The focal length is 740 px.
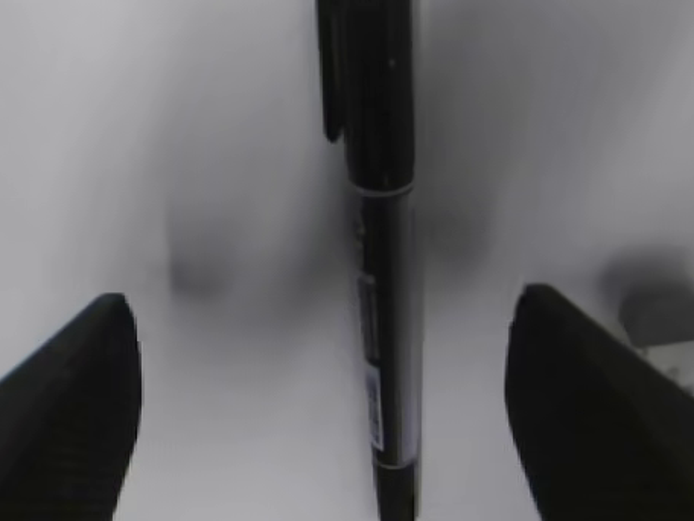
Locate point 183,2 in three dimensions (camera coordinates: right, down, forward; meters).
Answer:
(-0.024, -0.038, 0.108)

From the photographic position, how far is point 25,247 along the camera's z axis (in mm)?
132

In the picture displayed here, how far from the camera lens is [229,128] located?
4.69 inches

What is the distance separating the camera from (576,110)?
11.8 centimetres

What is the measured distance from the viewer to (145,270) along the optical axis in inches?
5.31

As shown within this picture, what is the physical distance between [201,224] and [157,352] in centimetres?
3.1

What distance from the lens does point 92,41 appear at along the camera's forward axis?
11.1cm

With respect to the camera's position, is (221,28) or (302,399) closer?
(221,28)

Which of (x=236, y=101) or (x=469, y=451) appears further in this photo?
(x=469, y=451)

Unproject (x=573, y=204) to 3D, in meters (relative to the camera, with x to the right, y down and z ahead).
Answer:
(0.038, -0.010, 0.128)

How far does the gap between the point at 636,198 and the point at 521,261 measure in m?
0.02

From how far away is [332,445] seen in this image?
0.526 ft

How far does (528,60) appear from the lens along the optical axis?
0.372 feet

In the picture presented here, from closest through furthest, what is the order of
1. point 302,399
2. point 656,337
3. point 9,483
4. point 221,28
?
point 9,483
point 221,28
point 656,337
point 302,399

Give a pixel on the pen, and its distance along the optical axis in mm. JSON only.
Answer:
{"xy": [378, 204], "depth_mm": 118}

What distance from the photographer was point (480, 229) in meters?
0.13

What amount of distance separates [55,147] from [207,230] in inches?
1.12

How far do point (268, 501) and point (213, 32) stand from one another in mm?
106
